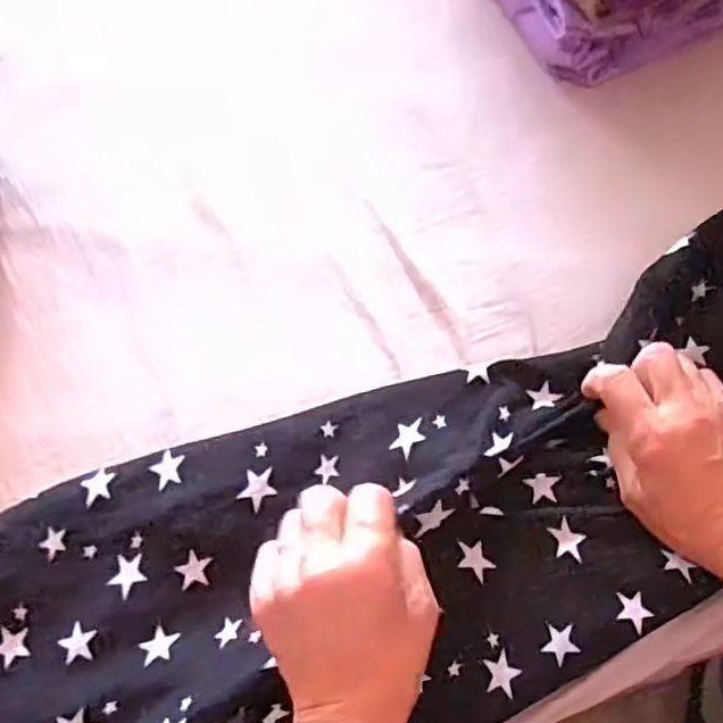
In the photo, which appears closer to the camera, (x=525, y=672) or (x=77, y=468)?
(x=525, y=672)

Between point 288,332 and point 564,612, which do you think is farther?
point 288,332

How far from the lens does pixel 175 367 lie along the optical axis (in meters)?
0.55

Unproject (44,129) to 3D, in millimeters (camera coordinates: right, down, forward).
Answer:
(-220, -159, 672)

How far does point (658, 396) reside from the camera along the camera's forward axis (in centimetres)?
40.2

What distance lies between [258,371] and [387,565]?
0.22m

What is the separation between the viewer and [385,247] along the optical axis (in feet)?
1.81

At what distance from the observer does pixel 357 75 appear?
2.081 feet

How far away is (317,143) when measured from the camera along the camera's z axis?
61.0cm

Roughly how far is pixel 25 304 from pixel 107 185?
0.344ft

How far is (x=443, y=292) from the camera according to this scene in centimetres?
52.2

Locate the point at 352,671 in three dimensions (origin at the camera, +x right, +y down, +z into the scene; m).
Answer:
(-0.004, 0.144, 0.332)

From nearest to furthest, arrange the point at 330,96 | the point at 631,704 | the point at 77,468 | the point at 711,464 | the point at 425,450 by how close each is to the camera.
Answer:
the point at 711,464, the point at 425,450, the point at 77,468, the point at 330,96, the point at 631,704

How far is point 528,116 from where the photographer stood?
1.895 ft

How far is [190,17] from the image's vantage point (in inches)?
27.87

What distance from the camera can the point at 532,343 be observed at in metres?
0.49

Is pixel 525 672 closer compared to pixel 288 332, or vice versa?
pixel 525 672

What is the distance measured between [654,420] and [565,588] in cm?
11.1

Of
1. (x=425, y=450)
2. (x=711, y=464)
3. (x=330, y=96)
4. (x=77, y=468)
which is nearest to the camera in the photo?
(x=711, y=464)

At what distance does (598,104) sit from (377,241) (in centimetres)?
19.6

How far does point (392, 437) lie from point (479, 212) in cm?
18.5

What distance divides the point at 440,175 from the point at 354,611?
0.34m

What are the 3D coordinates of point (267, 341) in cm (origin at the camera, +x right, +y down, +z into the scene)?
(-5.7, -0.7, 54.3)
